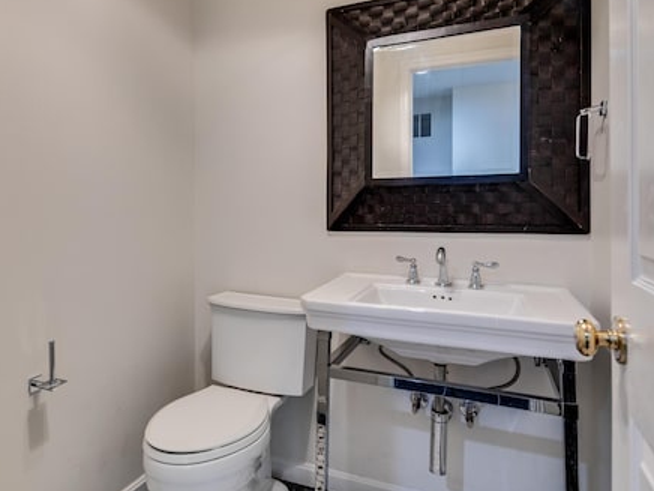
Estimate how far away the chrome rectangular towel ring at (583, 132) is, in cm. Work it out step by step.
Edges: (603, 100), (581, 160)
Real span ≈ 19.5 cm
Span in pixels = √((603 - 581)² + (160 - 100)²) = 64 px
Focal length ≈ 430 px
Depth = focal length · real span / span in pixels = 430 · 19.5 / 64 = 131.0 cm
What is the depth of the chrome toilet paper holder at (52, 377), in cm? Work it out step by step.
Edges: (49, 340), (49, 392)
Real span ≈ 15.6 cm
Span in pixels = 392 - 340 = 52 px
Depth = focal length · real span / span in pixels = 430 · 15.6 / 52 = 129.0 cm
